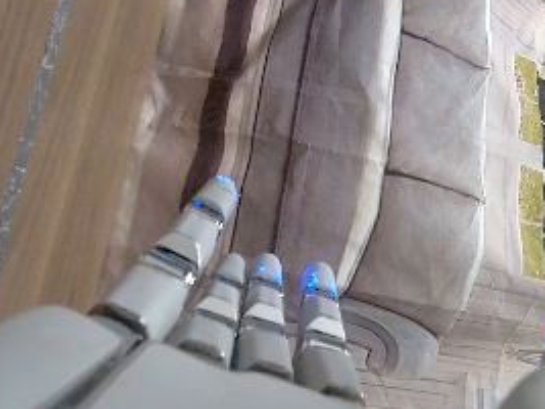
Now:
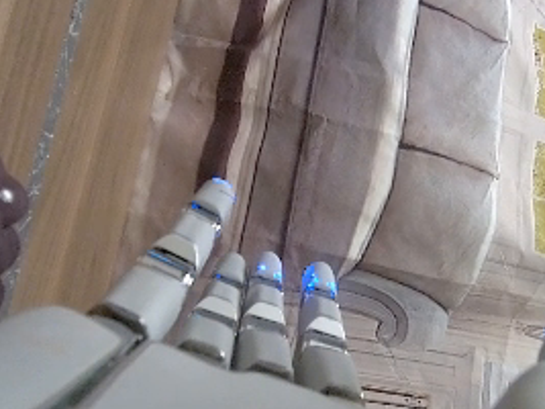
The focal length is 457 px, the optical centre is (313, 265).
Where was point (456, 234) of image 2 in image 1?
[444, 259]
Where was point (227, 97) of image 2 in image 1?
[210, 126]
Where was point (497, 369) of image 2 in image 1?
[489, 394]
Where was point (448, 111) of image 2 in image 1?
[432, 137]
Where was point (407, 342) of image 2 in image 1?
[397, 370]
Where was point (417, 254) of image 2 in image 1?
[405, 281]
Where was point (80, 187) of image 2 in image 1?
[56, 221]
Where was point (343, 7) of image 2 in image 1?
[326, 36]
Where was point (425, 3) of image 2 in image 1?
[407, 31]
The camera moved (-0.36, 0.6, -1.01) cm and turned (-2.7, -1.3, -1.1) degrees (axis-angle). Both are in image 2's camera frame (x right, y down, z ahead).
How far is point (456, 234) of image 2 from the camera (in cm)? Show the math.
In image 1: (444, 259)
Lens distortion: small
Corrected for the turn = (444, 259) rotated by (2.7, 1.3, 1.1) degrees = (456, 240)
Shift in y = 240 - 234 = 6 px, too small to triangulate
Depth by eye ≈ 57.4 cm
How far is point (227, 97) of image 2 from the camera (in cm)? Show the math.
In image 1: (210, 126)
Lens distortion: small, but non-square pixels can throw off triangulation
Depth by eye ≈ 56.5 cm
